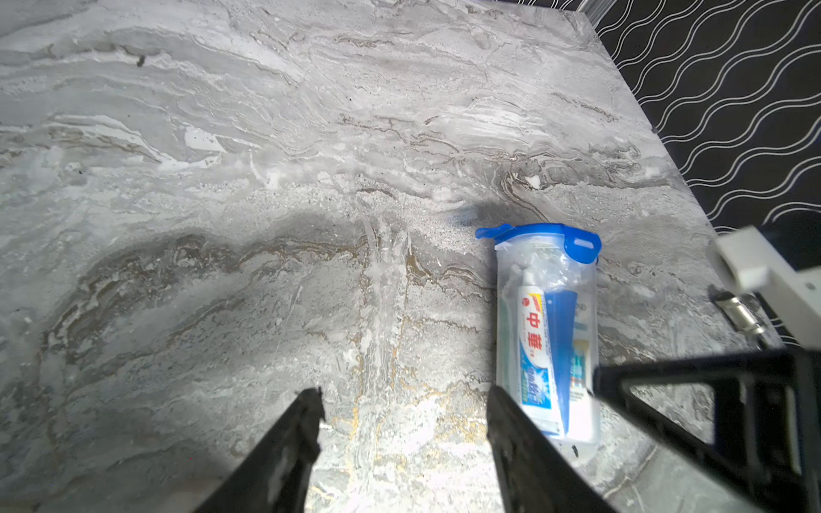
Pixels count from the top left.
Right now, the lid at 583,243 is 0.19 meters from the gripper tips.
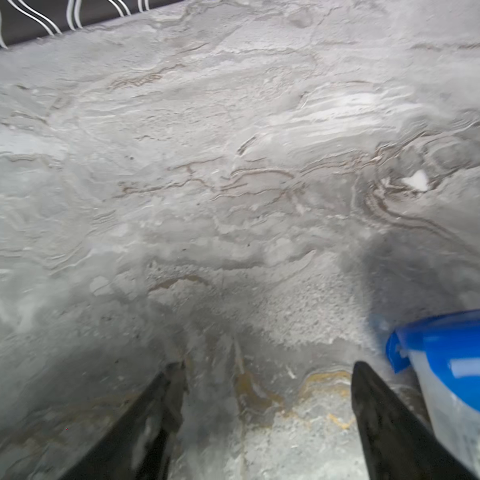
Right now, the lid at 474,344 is 0.08 meters from the gripper tips.
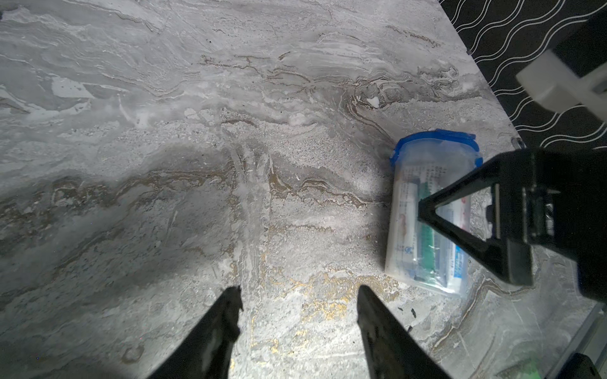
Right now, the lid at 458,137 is 0.23 meters from the gripper tips.
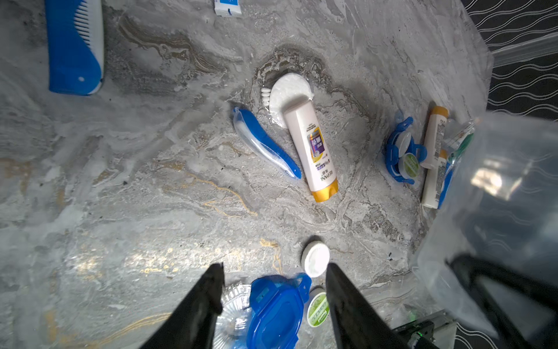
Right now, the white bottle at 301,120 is 0.16 meters from the gripper tips.
